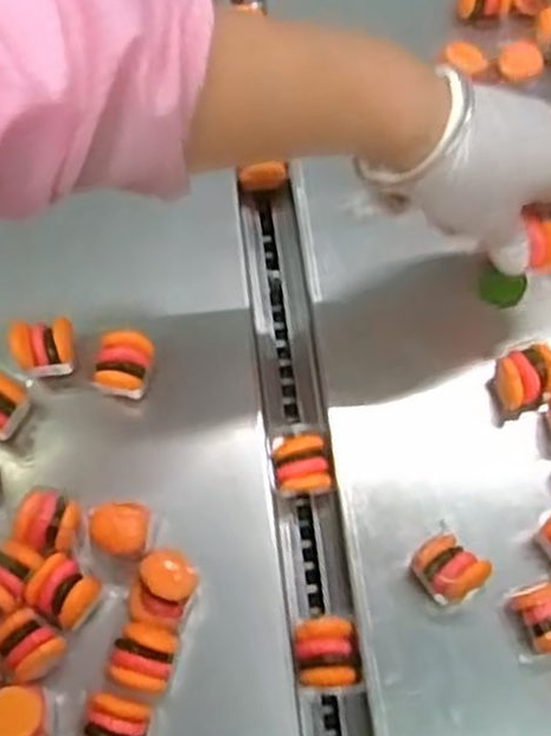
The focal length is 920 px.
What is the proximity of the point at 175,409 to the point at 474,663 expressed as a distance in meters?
0.20

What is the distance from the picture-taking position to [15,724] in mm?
423

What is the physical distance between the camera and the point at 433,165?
405 mm

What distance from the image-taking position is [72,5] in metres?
0.32

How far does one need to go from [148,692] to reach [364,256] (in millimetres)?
276

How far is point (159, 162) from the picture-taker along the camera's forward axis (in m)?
0.36

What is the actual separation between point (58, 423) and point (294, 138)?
0.22 metres

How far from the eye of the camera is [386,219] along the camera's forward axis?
0.56 metres

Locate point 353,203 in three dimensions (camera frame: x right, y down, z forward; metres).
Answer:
(0.046, -0.100, 0.562)

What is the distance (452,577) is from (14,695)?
8.66 inches

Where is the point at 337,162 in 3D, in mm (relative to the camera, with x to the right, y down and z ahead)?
(36, -126, 568)

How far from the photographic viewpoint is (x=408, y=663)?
18.33 inches

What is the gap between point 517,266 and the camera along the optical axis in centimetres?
47.9

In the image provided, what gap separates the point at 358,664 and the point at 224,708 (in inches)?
12.85

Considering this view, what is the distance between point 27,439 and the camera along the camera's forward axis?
1.655ft

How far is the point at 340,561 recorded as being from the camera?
1.669 ft

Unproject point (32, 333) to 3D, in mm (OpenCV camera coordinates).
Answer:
(-137, -19, 504)
